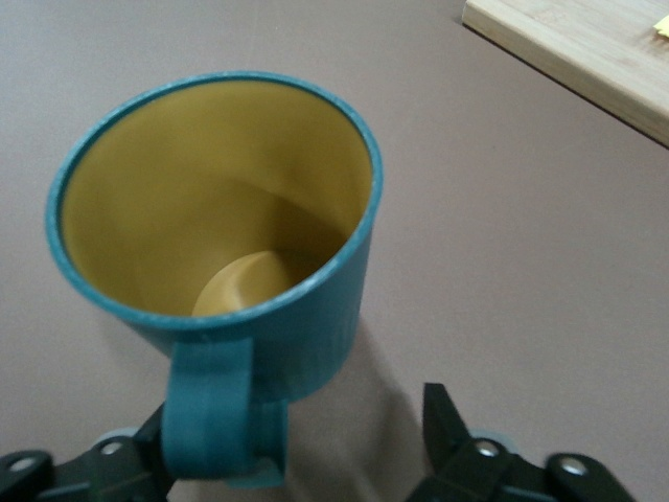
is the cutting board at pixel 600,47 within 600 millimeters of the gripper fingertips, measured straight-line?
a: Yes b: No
a
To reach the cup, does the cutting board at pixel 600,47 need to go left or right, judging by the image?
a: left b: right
a
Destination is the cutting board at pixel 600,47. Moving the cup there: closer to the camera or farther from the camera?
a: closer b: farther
b
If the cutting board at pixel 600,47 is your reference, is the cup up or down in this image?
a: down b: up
a
